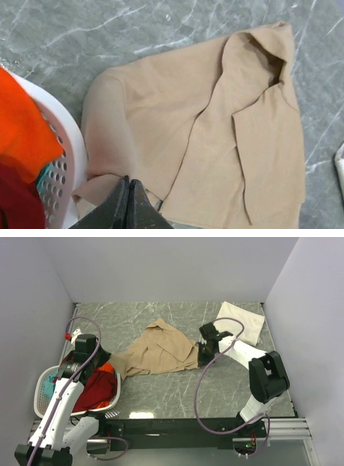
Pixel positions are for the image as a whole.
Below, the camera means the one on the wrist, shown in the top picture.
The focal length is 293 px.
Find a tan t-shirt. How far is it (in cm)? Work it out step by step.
Location: (226, 134)
Endpoints: (189, 46), (189, 224)
Span in pixels = 224 − 46 = 178 px
Real span ≈ 24.5 cm
Distance = focal length × real span ÷ span in pixels = 293 × 24.5 ÷ 178 = 40.3 cm
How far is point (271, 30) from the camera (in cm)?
39.5
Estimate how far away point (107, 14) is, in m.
0.321
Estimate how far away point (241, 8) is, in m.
0.417
